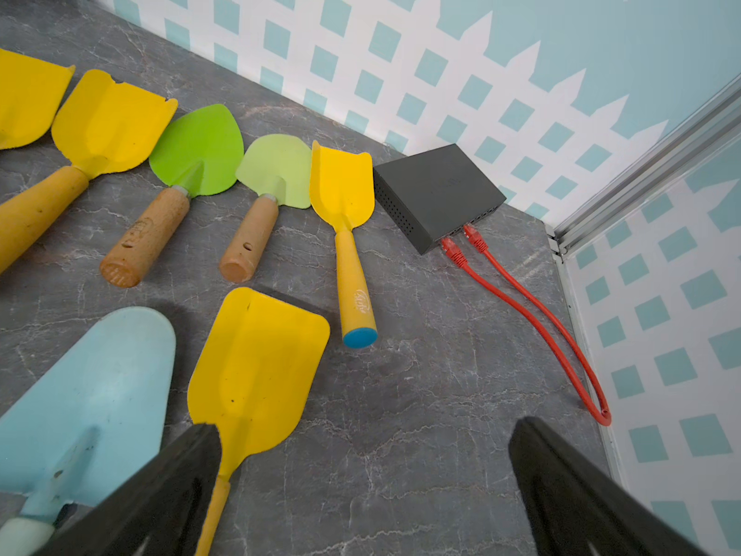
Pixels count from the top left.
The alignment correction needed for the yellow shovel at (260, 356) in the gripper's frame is 2.8 inches left and 2.1 inches down.
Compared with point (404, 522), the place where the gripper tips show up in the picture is higher.
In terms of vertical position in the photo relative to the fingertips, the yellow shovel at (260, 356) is further up.
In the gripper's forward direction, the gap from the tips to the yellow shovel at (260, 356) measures 3.9 inches.
